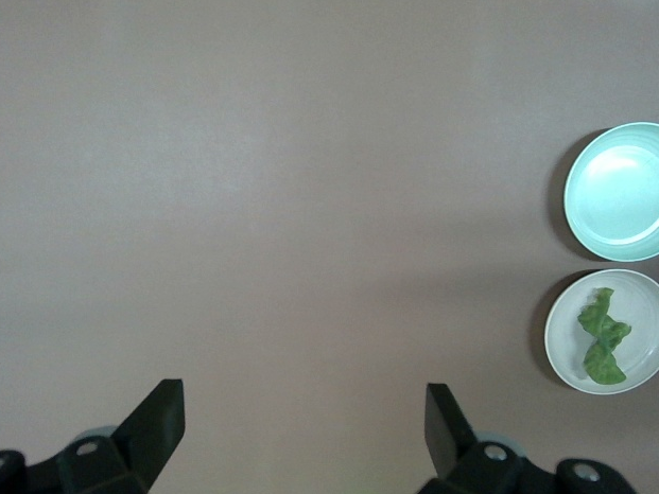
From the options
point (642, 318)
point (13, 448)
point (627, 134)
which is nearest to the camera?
point (627, 134)

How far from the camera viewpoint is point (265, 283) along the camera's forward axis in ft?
2.05

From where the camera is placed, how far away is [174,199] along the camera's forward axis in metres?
0.61

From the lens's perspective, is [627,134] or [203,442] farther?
[203,442]

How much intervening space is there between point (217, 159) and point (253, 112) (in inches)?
3.34

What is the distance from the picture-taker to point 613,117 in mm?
587

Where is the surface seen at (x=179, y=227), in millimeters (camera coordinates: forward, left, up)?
(612, 223, 29)

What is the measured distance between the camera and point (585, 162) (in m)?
0.58

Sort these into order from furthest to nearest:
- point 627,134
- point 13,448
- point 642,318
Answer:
point 13,448 → point 642,318 → point 627,134

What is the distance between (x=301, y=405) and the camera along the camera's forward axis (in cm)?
65.2

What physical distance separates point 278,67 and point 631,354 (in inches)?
27.11

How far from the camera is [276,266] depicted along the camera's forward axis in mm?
620

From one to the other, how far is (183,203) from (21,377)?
387mm

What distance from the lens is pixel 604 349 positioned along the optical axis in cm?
62.2

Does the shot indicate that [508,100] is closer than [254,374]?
Yes

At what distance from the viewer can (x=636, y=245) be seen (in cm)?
60.3

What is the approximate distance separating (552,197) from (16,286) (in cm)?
82.1

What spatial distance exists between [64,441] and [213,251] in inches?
15.95

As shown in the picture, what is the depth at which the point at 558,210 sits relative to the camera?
607mm

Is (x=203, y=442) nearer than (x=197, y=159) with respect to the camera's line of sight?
No

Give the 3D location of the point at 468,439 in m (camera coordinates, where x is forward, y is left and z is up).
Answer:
(0.115, -0.039, -0.054)

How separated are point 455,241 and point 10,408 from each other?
0.75 metres

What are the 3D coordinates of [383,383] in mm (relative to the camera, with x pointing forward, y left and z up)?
(647, -85, -215)
